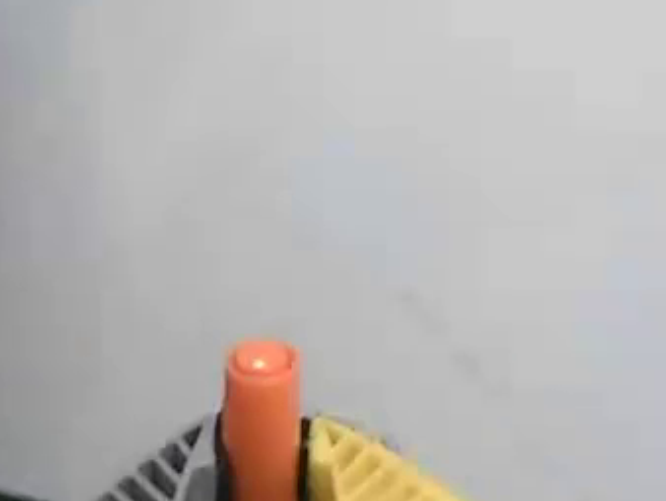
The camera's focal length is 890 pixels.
Give me the range from the camera to point 99,196.
Answer: 127.2 centimetres
Distance of point 408,32 from the lens?
Answer: 101.7 centimetres
Which one is more in the foreground, point 499,255 or point 34,48?
Answer: Point 499,255
